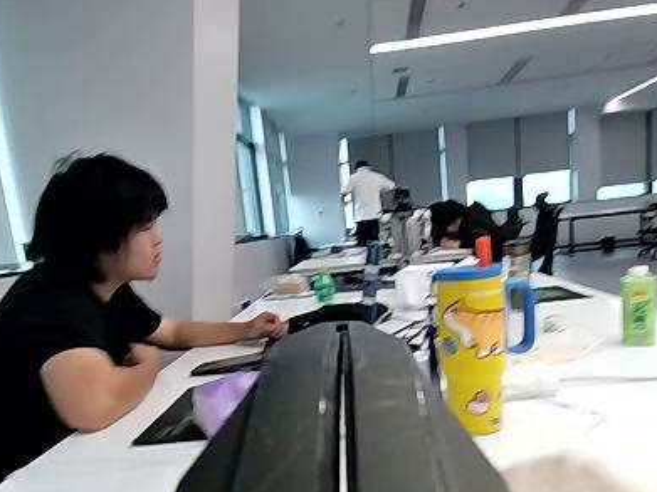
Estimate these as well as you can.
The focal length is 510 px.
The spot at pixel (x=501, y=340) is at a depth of 24.0 inches.
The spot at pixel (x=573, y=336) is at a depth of 39.3 inches.
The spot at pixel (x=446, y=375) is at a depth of 24.7 inches.
